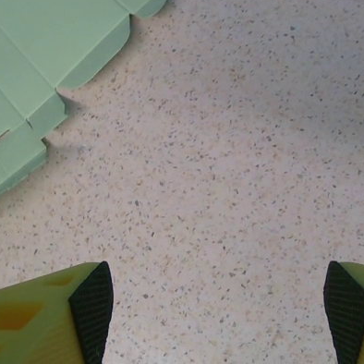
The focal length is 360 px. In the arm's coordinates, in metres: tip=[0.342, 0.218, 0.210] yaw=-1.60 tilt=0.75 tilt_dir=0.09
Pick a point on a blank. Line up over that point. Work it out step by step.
Blank: at (8, 77)
Spot straight below the gripper: (247, 261)
Offset right in the image: about -0.228 m
Offset up in the image: about 0.174 m
Image right, in the arm's axes = (cos(yaw), sin(yaw)) = (cos(-1.60), sin(-1.60)) = (-0.029, -1.000)
Image up, in the arm's axes = (-sin(yaw), cos(yaw)) = (1.000, -0.029)
Move = offset right * image right + offset up * image up = -0.228 * (-0.029, -1.000) + 0.174 * (1.000, -0.029) = (0.181, 0.223) m
Target = tip + move = (0.342, 0.218) + (0.181, 0.223) = (0.523, 0.441) m
Length of the move = sqrt(0.181^2 + 0.223^2) = 0.287 m
Already lined up (within 0.02 m)? 0.287 >= 0.02, so no
